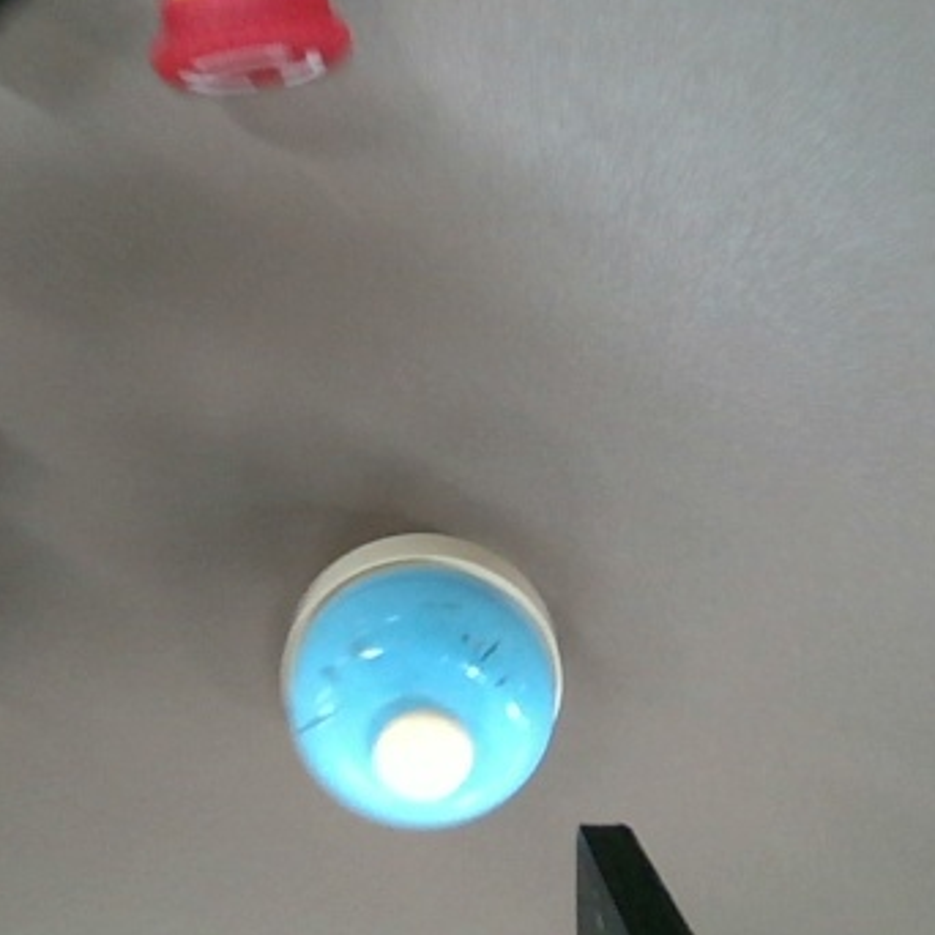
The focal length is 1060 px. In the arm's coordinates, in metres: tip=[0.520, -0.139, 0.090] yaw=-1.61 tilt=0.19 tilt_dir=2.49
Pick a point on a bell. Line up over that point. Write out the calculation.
Bell: pixel (422, 679)
Going straight down, the gripper lands at: (311, 667)
Offset right in the image ≈ 0.023 m
Offset up in the image ≈ 0.001 m
Image right, in the arm's axes = (cos(yaw), sin(yaw)) = (cos(-1.61), sin(-1.61)) = (-0.039, -0.999)
Image up, in the arm's axes = (-sin(yaw), cos(yaw)) = (0.999, -0.039)
Move = offset right · image right + offset up · image up = 0.023 · (-0.039, -0.999) + 0.001 · (0.999, -0.039) = (0.000, -0.023) m
New position = tip + move = (0.520, -0.139) + (0.000, -0.023) = (0.520, -0.162) m
Length of the move = √(0.000² + (-0.023)²) = 0.023 m
Lined up before the move (within 0.02 m)? 0.023 ≥ 0.02, so no
